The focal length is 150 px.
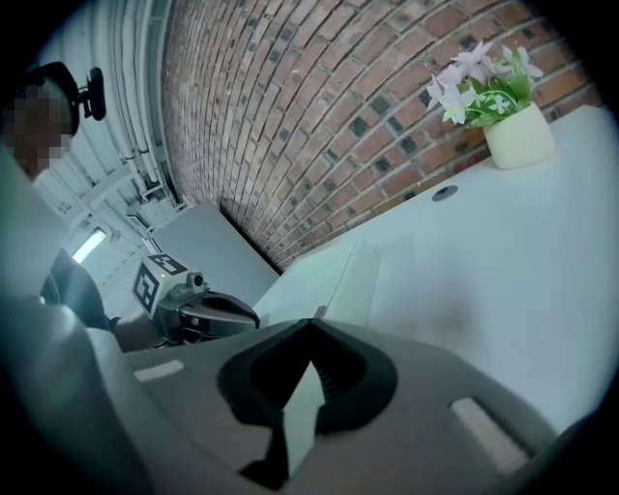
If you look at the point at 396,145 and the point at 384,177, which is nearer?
the point at 396,145

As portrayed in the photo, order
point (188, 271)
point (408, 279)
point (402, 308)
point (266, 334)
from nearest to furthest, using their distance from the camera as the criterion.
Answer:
point (266, 334) < point (402, 308) < point (408, 279) < point (188, 271)

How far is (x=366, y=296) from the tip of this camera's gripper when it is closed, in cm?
11.4

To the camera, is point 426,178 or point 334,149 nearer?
point 426,178

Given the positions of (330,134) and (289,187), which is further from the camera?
(289,187)

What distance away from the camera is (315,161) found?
0.43m

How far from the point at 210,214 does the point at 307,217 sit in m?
0.76

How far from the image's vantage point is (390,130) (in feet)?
0.87

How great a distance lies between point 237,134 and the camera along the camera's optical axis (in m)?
0.51

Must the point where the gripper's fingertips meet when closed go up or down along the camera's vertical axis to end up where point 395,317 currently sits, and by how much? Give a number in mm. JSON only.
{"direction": "down", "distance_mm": 26}

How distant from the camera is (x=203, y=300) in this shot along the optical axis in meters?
0.18

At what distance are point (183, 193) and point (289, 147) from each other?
199.7 centimetres

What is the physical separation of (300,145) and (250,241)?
91.6 cm

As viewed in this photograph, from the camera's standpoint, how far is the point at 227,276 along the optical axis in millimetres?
869

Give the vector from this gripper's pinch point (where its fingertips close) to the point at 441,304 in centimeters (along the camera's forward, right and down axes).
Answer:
(0.3, 13.7, 0.2)

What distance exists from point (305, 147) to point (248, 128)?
0.915 feet

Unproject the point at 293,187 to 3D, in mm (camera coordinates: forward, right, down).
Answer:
(549, -62, -239)

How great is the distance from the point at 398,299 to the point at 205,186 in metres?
1.39

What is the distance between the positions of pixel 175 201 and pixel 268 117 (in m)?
2.44

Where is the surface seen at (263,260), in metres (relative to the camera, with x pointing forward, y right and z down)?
(1.038, -0.333, 0.094)

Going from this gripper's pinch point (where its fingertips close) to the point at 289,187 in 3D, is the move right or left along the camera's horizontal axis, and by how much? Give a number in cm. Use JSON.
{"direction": "left", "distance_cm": 7.1}

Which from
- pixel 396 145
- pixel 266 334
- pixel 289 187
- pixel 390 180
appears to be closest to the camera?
pixel 266 334

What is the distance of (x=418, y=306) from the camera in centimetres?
12.9

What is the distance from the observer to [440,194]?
0.23m

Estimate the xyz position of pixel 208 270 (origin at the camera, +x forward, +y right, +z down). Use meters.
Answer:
(0.813, -0.636, 0.142)

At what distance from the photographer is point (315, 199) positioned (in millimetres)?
532

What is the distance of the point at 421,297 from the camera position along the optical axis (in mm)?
134
